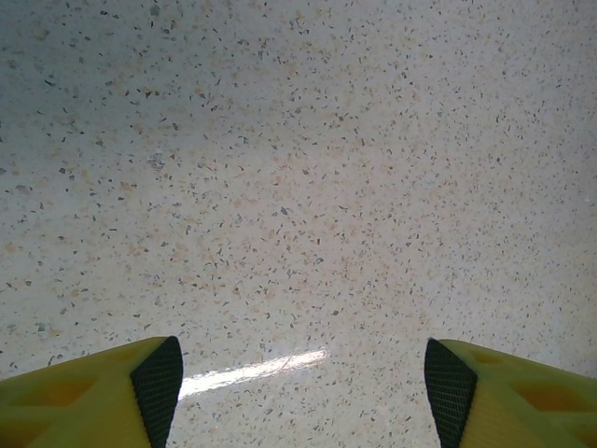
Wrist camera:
**Question:** If you measured from the camera, how much farther would the surface at (496, 219) be than the surface at (232, 139)? [inches] No need to be exact.
**Answer:** by 4 inches

**Question:** Quick one: depth of the surface at (378, 76)? [inches] No need to be exact.
**Answer:** Maybe 9 inches.

**Question:** Distance between the surface at (485, 20) and the surface at (232, 139) please
[inches] No need to be exact.
**Answer:** 9 inches

**Question:** Need to know if the surface at (485, 20) is further from the camera than the surface at (122, 283).
**Answer:** yes

**Question:** What's the camera depth reading for the surface at (385, 80)? [inches] No need to be exact.
**Answer:** It's about 9 inches away.

**Question:** Along the viewing direction, how far away is the surface at (67, 102)? [inches] No need to be exact.
**Answer:** I'd estimate 6 inches.

